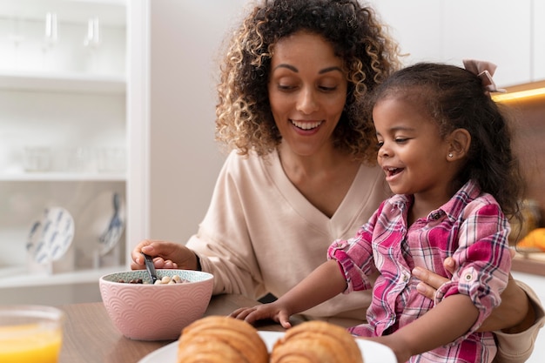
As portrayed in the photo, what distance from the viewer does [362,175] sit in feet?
5.28

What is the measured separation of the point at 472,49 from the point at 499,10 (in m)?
0.19

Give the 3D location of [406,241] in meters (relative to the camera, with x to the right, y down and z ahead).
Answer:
(0.25, 0.11, 1.16)

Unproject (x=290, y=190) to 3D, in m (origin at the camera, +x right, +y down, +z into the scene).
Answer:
(0.05, 0.02, 1.64)

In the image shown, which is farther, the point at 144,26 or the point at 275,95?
the point at 144,26

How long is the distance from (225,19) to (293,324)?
2.59 metres

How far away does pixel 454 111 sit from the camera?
3.68 ft

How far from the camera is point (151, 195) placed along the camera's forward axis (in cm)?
311

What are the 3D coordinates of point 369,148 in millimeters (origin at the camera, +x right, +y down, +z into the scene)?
(255, -87, 1603)

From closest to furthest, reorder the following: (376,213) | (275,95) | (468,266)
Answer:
(468,266)
(376,213)
(275,95)

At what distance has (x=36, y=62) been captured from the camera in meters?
3.13

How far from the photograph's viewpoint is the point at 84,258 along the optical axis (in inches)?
125

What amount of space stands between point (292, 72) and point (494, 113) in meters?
0.51

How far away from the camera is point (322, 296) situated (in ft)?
3.94

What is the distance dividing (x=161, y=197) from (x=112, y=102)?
595mm

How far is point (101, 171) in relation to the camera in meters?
3.18

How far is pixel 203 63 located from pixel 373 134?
6.12ft

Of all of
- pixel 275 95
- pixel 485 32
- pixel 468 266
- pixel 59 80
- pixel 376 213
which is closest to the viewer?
pixel 468 266

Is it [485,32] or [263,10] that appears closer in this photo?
[263,10]

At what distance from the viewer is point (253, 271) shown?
1658mm

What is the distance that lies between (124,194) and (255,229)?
178 centimetres

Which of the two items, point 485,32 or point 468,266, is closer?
point 468,266

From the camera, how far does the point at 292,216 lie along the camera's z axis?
1626 mm
